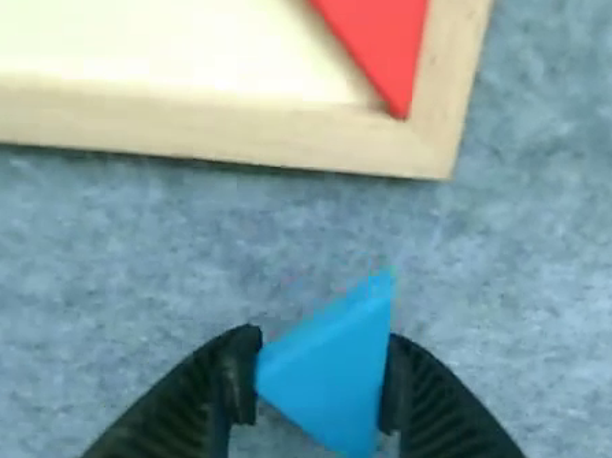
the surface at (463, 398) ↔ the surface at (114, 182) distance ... 0.073 meters
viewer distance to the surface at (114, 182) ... 0.116 meters
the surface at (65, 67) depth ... 0.102 meters
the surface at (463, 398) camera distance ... 0.102 meters
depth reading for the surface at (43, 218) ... 0.120 meters
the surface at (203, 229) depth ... 0.121 meters
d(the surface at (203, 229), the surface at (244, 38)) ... 0.038 meters
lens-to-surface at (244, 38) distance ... 0.101 meters
